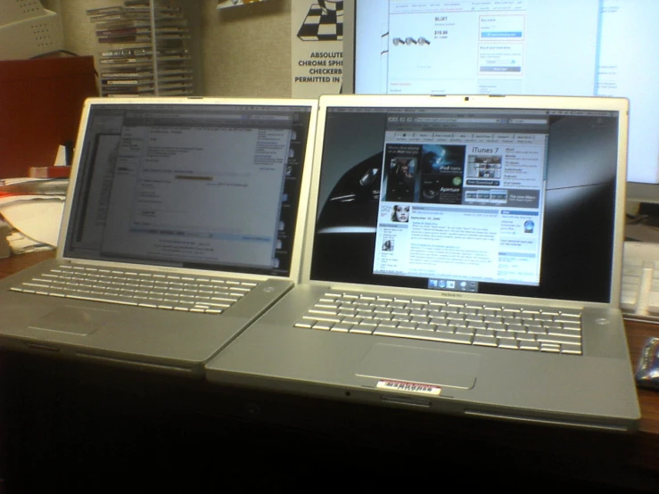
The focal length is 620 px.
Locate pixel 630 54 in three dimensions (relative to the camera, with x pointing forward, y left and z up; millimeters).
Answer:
(859, -418, 266)

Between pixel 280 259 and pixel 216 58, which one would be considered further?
pixel 216 58

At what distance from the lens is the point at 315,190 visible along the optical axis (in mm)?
792

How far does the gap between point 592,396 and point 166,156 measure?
618 millimetres

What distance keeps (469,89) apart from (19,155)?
1.10 meters

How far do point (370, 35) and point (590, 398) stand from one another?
71 centimetres

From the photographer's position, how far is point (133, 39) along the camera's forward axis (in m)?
1.40

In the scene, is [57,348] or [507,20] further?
[507,20]

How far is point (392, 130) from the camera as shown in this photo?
30.4 inches

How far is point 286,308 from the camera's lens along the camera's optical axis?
71cm

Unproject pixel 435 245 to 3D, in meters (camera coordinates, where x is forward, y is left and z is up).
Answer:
(0.74, -0.13, 0.00)

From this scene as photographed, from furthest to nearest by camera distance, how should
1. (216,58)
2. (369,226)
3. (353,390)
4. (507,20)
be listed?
(216,58)
(507,20)
(369,226)
(353,390)

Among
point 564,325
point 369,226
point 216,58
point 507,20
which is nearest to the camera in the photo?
point 564,325

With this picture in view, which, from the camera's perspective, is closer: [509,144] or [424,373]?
[424,373]

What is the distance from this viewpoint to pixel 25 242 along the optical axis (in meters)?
1.02

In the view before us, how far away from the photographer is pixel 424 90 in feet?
3.26

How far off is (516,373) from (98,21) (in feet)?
4.40

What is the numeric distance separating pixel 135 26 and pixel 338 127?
31.8 inches

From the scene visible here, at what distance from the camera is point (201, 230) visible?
0.83 meters

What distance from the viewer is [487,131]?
0.74m

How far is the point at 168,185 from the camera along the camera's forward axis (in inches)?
33.5

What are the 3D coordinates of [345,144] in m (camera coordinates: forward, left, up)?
(0.79, -0.02, 0.13)

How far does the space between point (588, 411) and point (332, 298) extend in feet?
1.07
